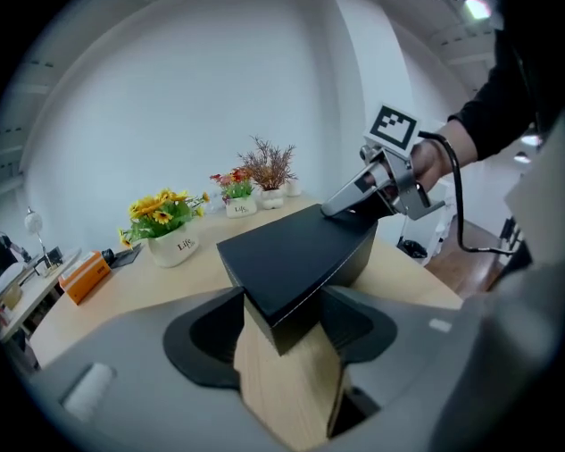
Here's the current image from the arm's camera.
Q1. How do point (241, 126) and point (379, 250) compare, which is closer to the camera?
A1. point (379, 250)

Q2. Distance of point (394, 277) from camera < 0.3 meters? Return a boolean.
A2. true

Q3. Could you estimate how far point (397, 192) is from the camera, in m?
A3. 0.160 meters

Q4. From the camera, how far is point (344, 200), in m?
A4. 0.179 meters

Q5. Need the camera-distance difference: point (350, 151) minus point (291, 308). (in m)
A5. 0.664 meters

